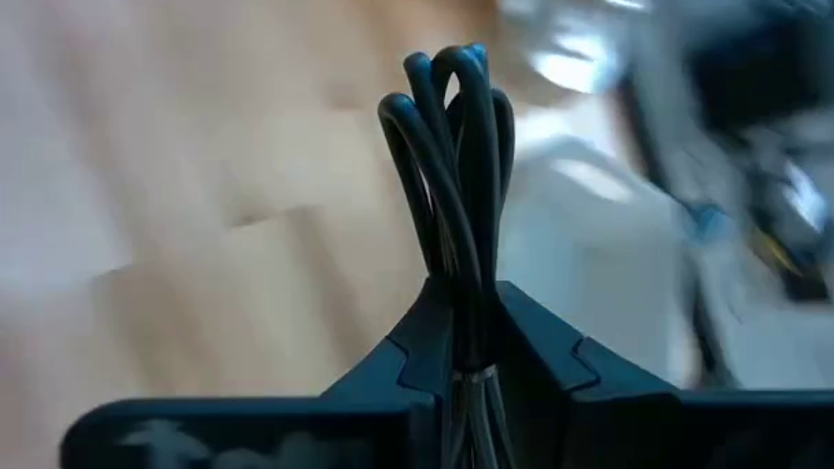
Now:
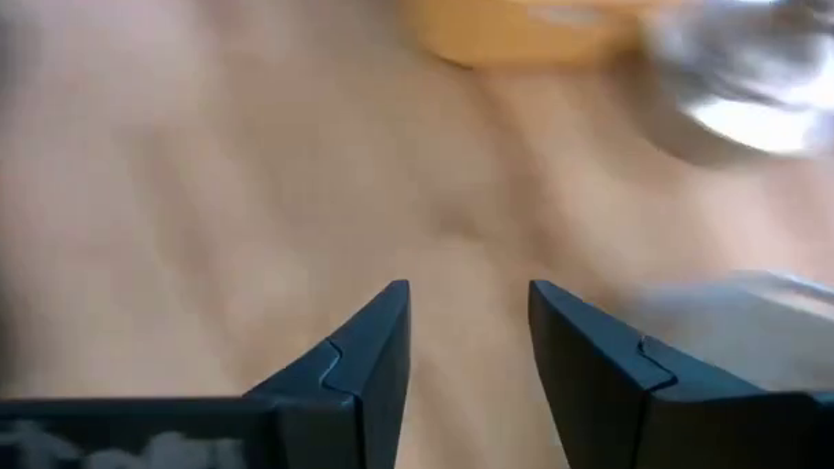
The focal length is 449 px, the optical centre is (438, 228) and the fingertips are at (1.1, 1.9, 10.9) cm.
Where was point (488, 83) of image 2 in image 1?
out of view
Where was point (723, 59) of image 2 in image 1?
[548, 18]
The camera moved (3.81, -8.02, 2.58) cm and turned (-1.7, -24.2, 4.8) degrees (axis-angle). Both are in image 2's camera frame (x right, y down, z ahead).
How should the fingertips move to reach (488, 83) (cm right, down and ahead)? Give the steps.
In image 1: out of view, so can't triangulate
Estimated depth ≈ 24.2 cm
Right of the camera = (x - centre x) * depth / focal length = (488 - 438) * 24.2 / 449 = 2.7 cm
Down from the camera = (y - centre y) * depth / focal length = (83 - 228) * 24.2 / 449 = -7.8 cm
From the fingertips = (right, down, depth) - fingertips = (2.7, -7.8, 24.2) - (1.1, 1.9, 10.9) = (1.6, -9.7, 13.3) cm
Would closing now pinch that exact spot? no
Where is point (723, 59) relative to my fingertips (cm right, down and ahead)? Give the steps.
In image 1: (548, 18)
Lens distortion: small
Without the rotation = (548, 18) rotated by (1.7, 24.2, -4.8) degrees = (767, -68)
Parallax in y = -68 - 59 = -127 px
Pixels from centre = -68 - 228 = -296 px
Depth = (focal length * move down - pixels from centre * move ahead) / parallax = (449 * (-8.02) - (-296) * 2.58) / (-127) = (-3600.98 - (-763.68)) / (-127) = -2837.3 / (-127) = 22.3 cm
Right of the camera ≈ 14.3 cm
Down from the camera ≈ -8.5 cm
From the fingertips = (right, down, depth) - fingertips = (14.3, -8.5, 22.3) - (1.1, 1.9, 10.9) = (13.2, -10.4, 11.4) cm
Would closing now pinch that exact spot? no
